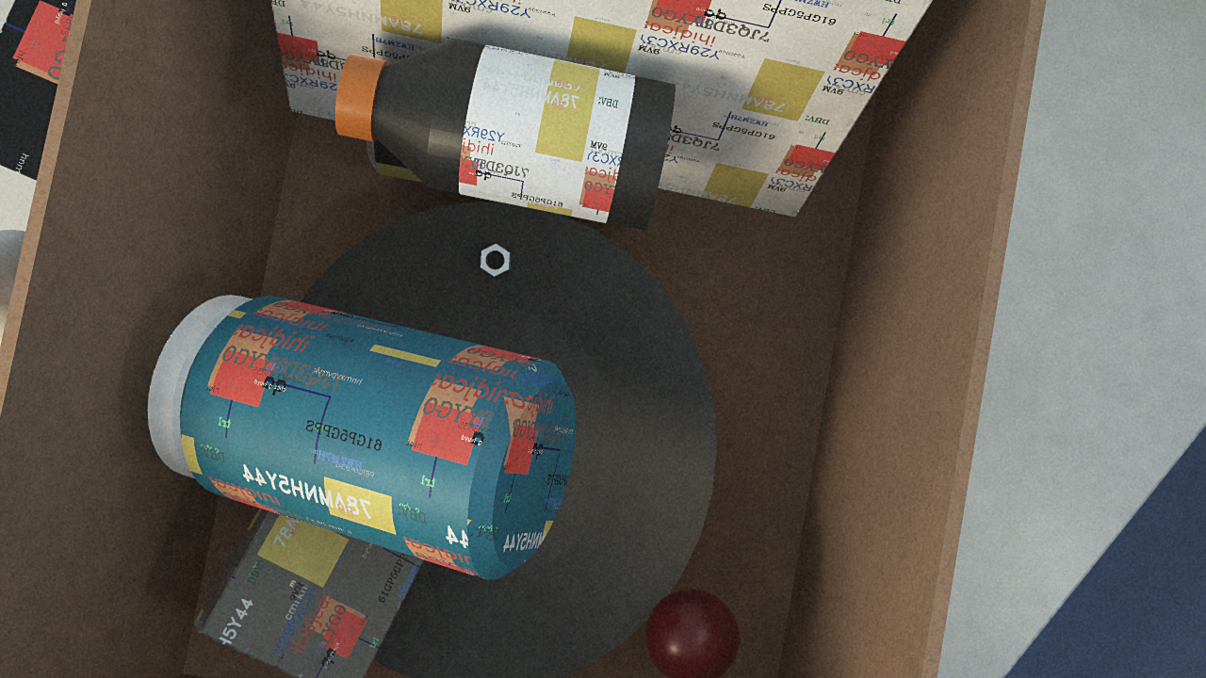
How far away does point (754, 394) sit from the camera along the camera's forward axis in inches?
21.80

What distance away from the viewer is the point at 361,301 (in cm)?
52.0

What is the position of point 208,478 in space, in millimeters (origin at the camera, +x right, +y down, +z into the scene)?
(-144, 51, 399)

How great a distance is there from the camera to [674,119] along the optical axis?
0.437 meters

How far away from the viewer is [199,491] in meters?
0.520

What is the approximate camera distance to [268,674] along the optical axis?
0.544 metres

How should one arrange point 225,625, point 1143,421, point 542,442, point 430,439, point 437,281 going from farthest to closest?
point 1143,421 → point 437,281 → point 225,625 → point 542,442 → point 430,439

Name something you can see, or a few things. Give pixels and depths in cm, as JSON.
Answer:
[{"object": "bottle", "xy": [515, 127], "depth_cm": 38.2}, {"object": "ball", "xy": [692, 636], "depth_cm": 44.1}]

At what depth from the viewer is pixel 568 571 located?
49.3 centimetres

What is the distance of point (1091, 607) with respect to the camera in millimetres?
913

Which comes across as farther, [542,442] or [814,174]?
[814,174]

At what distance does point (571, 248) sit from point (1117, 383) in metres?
0.290

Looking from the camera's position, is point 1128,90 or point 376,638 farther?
point 1128,90

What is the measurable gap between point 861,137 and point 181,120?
1.072ft

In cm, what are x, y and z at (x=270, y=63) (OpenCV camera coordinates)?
(-15.5, -12.9, 51.2)

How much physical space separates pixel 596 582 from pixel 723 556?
3.51 inches

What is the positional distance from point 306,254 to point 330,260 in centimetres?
1.2

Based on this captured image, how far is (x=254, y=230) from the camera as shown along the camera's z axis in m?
0.531
